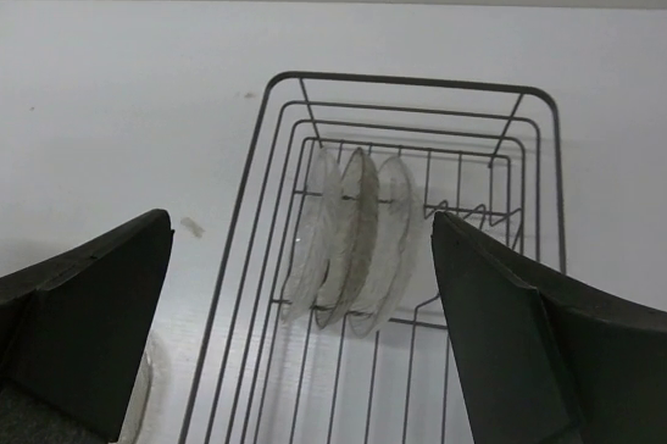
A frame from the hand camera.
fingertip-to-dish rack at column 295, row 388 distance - 33.1 cm
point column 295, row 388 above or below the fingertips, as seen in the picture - below
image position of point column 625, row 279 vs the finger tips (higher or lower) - lower
